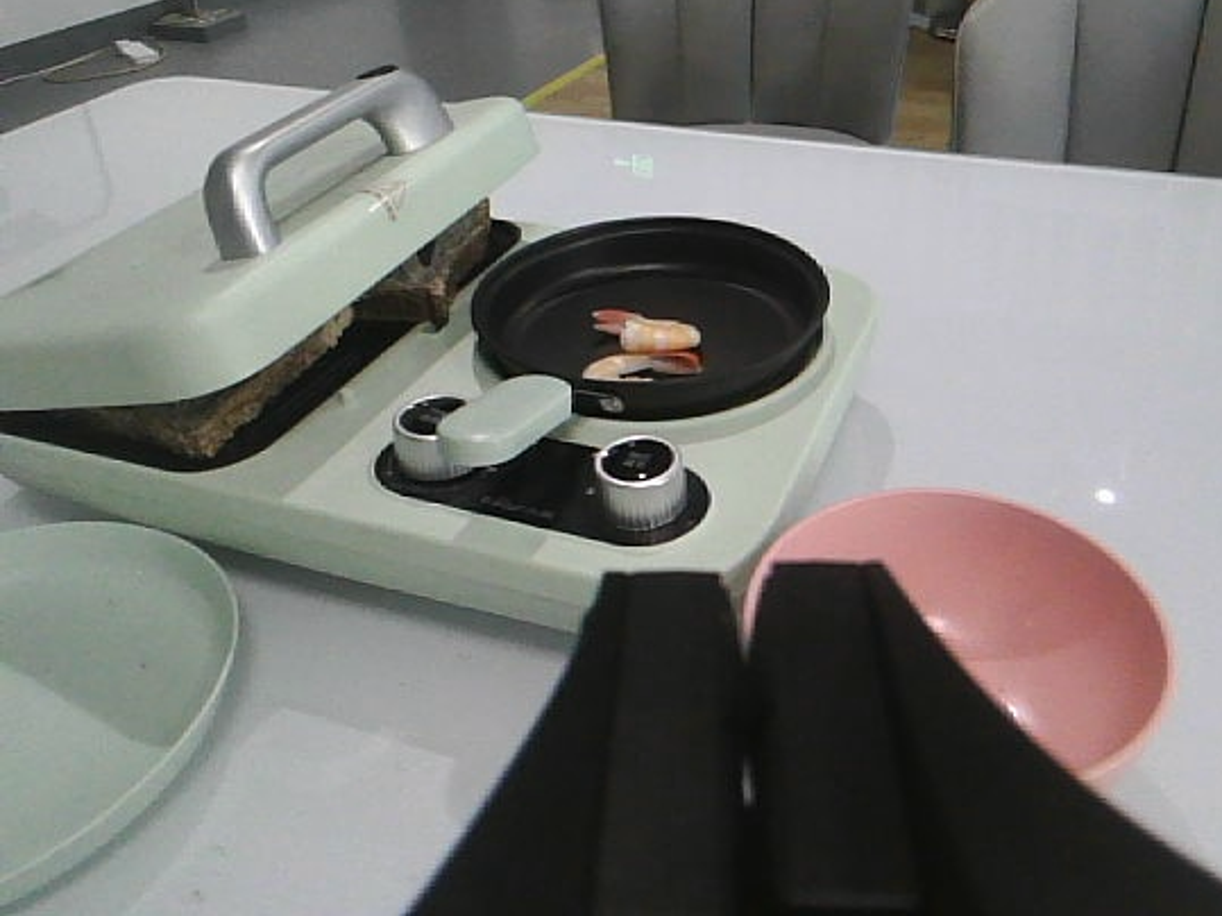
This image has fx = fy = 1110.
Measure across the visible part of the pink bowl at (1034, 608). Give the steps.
True size ≈ 12.9 cm
Edges: (794, 527), (1169, 693)
Size in the image = √((1169 - 794)² + (693 - 527)²) = 410 px
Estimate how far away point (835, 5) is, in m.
1.70
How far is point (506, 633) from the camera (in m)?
0.44
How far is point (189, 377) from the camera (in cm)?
40.3
